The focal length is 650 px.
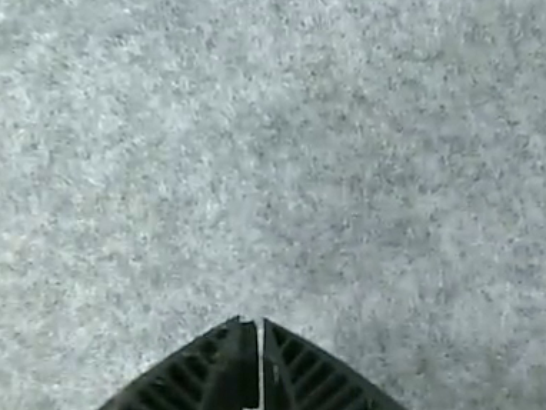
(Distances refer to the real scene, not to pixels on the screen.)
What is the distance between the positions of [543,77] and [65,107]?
10.6cm

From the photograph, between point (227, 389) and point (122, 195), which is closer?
point (227, 389)

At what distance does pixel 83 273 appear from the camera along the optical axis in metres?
0.147

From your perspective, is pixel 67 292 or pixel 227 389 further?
pixel 67 292

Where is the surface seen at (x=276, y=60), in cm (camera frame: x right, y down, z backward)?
(0.1, -3.2, -14.6)

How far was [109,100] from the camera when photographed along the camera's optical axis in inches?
5.82

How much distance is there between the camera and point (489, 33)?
0.472 feet

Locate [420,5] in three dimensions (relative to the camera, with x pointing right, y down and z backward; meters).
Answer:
(0.032, -0.044, -0.145)

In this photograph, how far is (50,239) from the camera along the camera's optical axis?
0.147m

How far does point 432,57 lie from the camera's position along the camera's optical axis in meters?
0.144

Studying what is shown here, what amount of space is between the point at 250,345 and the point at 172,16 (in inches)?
2.94

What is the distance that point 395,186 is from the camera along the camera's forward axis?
144 millimetres

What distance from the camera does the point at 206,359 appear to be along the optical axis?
0.381 feet

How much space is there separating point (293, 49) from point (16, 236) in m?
0.075

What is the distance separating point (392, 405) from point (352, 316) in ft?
0.139

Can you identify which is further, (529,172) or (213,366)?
(529,172)

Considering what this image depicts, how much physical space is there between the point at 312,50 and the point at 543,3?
2.02 inches

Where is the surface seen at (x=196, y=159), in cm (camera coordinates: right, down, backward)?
(-1.7, -1.0, -14.6)

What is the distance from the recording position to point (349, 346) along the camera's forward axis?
5.60 inches

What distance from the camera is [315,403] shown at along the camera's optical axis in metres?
0.104

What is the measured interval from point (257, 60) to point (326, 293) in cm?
5.4
